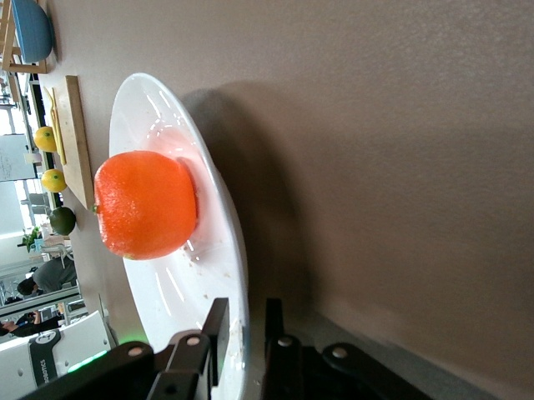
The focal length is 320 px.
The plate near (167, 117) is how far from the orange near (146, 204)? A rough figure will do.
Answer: ~6 cm
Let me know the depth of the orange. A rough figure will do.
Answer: I'd say 19 cm.
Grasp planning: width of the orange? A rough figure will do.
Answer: Probably around 6 cm.
